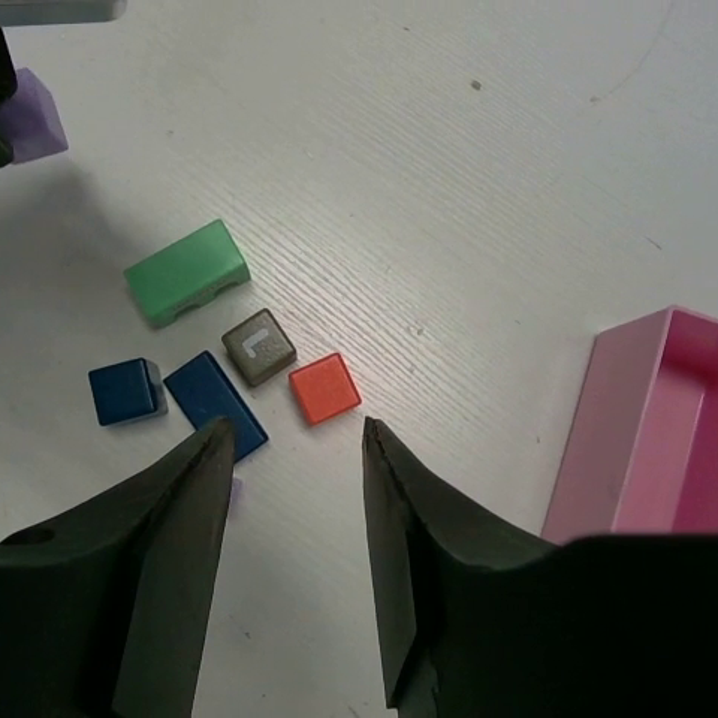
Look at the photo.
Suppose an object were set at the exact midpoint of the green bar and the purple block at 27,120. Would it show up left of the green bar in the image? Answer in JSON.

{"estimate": "yes"}

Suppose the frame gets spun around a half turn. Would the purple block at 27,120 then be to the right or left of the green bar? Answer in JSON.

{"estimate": "right"}

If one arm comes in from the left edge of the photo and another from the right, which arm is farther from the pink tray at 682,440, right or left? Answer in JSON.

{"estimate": "left"}

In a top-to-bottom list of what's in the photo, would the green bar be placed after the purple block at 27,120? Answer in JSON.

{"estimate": "yes"}

